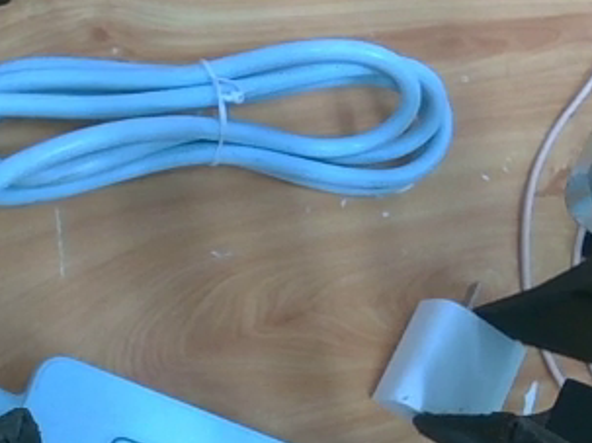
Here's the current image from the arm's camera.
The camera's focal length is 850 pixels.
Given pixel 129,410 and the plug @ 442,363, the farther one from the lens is the plug @ 442,363.
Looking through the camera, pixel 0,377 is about 26.5 centimetres away.
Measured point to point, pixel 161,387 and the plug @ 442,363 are 9.9 centimetres apart.
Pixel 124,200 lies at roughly 28.9 centimetres from the camera.
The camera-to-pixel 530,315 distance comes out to 27.6 centimetres.
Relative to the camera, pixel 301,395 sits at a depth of 30.4 centimetres.
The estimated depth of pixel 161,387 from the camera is 28.5 centimetres.
